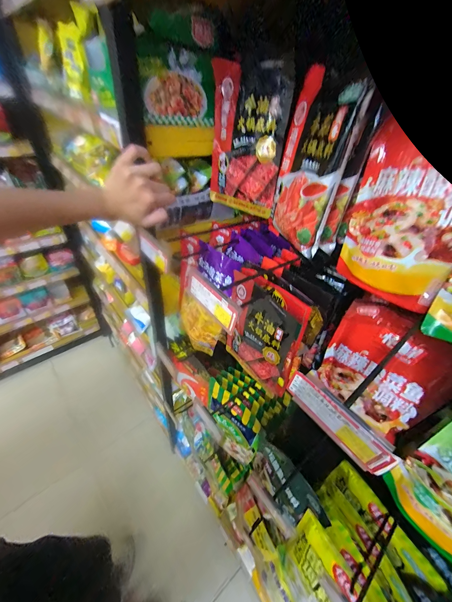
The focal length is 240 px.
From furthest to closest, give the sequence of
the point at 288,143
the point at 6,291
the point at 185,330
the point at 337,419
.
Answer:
the point at 6,291 > the point at 185,330 > the point at 288,143 > the point at 337,419

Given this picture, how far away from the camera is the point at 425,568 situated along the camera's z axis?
40.5 cm

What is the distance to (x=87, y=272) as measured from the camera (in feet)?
4.796

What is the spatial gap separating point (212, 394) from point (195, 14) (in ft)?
2.420

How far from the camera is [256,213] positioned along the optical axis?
474 millimetres

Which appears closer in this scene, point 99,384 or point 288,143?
point 288,143

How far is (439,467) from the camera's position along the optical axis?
33.8 centimetres

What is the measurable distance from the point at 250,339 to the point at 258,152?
33.6 cm

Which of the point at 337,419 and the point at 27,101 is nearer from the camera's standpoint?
the point at 337,419

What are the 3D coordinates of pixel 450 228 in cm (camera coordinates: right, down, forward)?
(26.3, -8.5, 28.1)

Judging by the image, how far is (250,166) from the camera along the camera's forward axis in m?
0.438

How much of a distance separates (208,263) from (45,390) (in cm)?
181.2

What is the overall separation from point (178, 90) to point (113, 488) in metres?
1.688

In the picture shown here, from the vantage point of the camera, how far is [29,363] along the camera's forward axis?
1.650 meters

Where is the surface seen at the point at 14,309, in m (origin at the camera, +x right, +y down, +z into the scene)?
(-1.157, 0.048, 1.312)

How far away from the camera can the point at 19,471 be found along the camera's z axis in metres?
1.411

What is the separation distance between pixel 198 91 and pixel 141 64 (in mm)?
111

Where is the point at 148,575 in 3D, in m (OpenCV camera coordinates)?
(-0.330, 1.165, 1.017)

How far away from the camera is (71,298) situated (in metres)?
1.502

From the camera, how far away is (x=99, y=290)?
1.259 metres

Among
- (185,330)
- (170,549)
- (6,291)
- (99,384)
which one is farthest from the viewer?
(99,384)

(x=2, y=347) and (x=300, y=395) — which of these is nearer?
(x=300, y=395)

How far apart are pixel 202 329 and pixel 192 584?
1.200m
